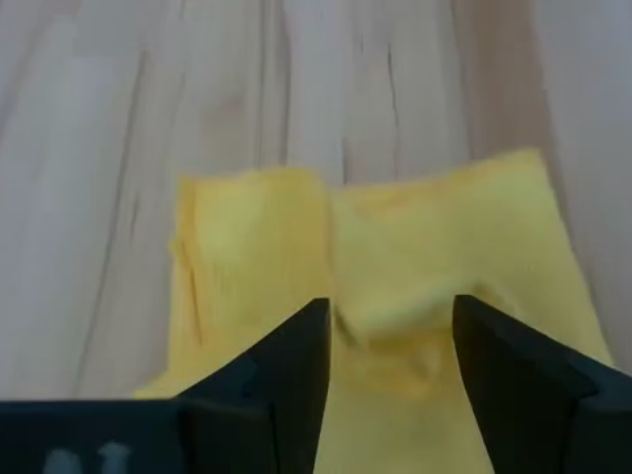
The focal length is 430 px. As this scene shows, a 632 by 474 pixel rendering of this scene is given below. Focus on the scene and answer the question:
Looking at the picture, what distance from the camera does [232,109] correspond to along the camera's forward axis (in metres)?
0.193

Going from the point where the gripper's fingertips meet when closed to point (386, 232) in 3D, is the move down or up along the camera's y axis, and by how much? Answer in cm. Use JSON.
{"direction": "up", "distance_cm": 2.2}

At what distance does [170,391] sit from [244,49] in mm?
151

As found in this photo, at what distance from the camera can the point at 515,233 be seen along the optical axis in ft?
0.453

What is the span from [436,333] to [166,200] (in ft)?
0.397

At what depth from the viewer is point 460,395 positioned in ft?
0.440

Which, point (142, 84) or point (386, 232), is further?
point (142, 84)

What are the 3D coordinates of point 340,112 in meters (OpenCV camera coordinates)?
(0.011, -0.054, 0.185)

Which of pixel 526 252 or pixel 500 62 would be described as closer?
pixel 526 252

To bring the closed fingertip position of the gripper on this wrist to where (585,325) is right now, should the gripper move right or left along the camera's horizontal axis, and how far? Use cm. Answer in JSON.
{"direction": "right", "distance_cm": 6.6}

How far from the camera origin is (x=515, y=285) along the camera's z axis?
5.23 inches

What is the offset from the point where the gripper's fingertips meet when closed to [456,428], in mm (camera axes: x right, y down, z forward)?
(26, 42, 26)

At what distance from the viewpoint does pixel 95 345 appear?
0.168m

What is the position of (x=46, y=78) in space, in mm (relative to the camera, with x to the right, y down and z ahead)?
(-127, -75, 212)

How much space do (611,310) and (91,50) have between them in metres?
0.254

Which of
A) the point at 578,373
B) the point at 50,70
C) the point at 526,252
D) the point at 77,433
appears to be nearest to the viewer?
the point at 77,433

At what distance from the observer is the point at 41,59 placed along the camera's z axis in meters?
0.217

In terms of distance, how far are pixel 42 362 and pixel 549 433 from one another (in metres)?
0.176

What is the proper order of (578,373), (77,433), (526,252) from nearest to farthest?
(77,433) < (578,373) < (526,252)

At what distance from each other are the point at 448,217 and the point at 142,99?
5.83 inches

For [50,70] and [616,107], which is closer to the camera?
[616,107]

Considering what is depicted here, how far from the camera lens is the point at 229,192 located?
171 millimetres

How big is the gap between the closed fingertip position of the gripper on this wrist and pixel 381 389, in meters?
0.042

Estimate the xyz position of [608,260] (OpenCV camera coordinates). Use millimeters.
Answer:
(109, 9, 149)

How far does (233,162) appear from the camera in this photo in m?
0.184

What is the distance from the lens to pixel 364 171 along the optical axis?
0.174 metres

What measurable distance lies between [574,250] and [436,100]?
83 mm
